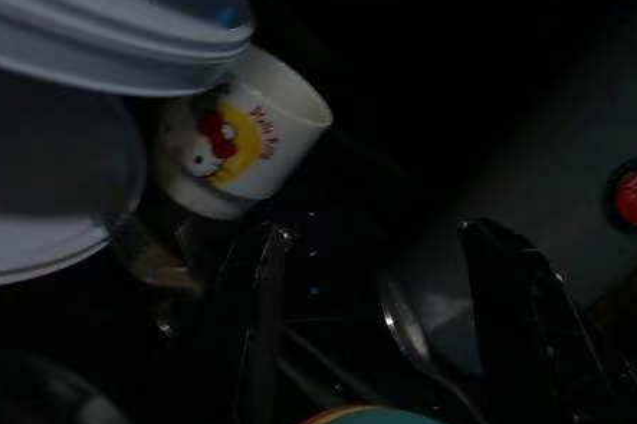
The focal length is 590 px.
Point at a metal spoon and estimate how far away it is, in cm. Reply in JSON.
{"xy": [403, 322], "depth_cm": 37.8}
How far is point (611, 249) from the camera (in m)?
0.342
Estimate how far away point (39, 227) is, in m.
0.223
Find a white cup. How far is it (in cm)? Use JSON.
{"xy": [230, 143], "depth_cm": 31.0}
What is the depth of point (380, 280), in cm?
40.7
